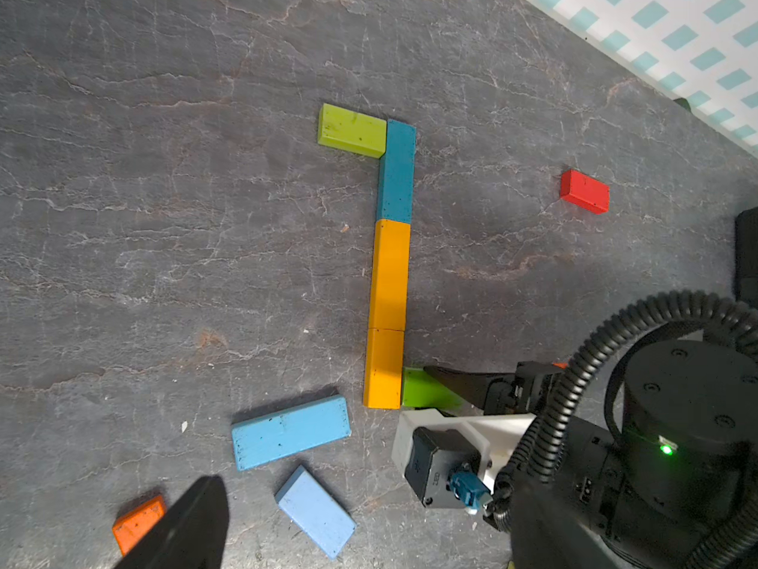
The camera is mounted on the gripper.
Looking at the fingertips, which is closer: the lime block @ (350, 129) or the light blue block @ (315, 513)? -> the light blue block
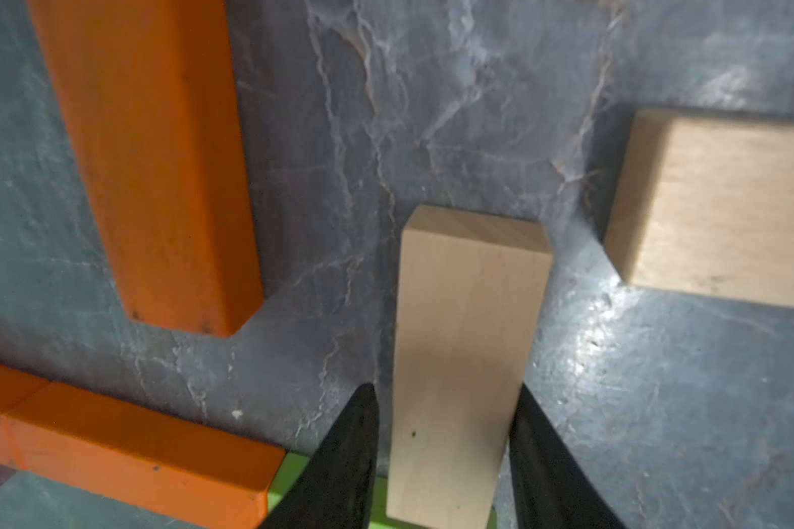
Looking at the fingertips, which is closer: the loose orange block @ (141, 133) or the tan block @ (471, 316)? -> the tan block
